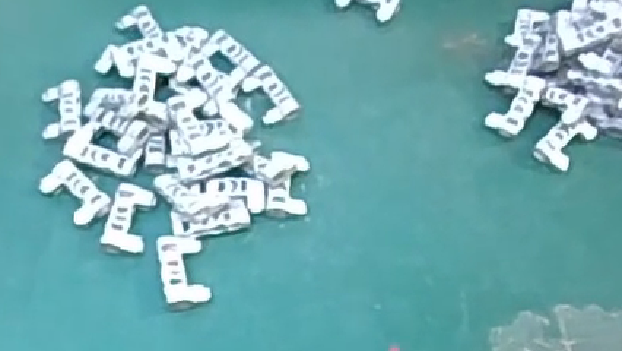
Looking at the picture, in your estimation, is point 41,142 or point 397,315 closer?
point 397,315

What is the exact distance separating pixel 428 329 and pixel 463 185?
7.0cm

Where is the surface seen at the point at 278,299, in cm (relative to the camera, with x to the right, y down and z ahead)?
(-1.2, 4.7, 32.3)

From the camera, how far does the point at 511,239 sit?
0.341 m

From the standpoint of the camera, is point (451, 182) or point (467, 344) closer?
point (467, 344)

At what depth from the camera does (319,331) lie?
0.314 m

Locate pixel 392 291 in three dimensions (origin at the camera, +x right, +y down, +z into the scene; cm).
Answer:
(3.1, 4.4, 32.4)

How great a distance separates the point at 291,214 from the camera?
347 millimetres

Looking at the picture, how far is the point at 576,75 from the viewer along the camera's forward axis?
1.257 ft

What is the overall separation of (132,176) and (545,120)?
0.587 ft

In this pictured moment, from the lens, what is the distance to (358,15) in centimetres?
42.4

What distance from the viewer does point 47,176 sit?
0.354 meters

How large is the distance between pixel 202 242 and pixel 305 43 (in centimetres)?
12.2

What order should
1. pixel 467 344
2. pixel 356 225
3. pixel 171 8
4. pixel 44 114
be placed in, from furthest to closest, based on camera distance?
1. pixel 171 8
2. pixel 44 114
3. pixel 356 225
4. pixel 467 344

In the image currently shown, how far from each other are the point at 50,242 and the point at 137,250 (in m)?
0.034

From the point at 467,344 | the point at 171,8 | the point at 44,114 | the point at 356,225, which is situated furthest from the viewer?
the point at 171,8

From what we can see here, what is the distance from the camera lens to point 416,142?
36.9cm

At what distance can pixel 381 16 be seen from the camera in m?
0.423

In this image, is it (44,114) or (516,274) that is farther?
(44,114)

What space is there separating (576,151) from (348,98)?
102mm

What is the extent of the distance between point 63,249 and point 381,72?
0.162 metres

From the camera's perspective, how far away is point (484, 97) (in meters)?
0.390

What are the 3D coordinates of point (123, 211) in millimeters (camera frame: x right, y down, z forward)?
(-75, 14, 344)
